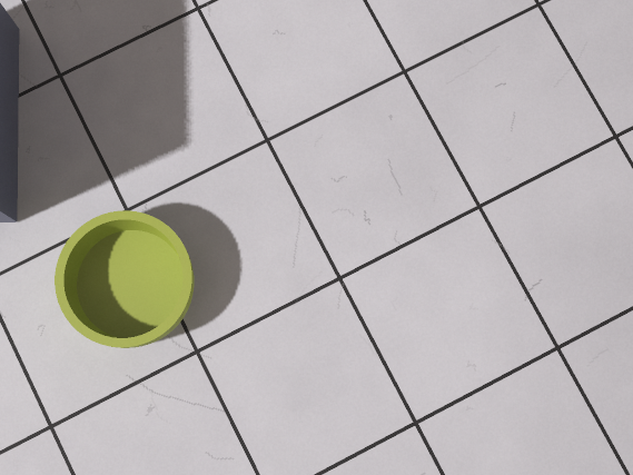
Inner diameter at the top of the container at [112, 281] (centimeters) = 3
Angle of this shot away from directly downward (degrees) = 9
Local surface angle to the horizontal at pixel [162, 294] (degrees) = 0
